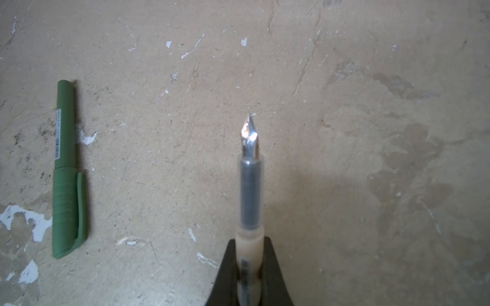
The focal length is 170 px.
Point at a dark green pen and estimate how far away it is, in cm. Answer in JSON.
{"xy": [69, 180], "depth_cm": 12.8}
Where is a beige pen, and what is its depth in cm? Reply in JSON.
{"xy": [249, 238], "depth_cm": 6.8}
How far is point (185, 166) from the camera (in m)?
0.130
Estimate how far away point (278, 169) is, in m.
0.122
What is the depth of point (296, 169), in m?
0.120
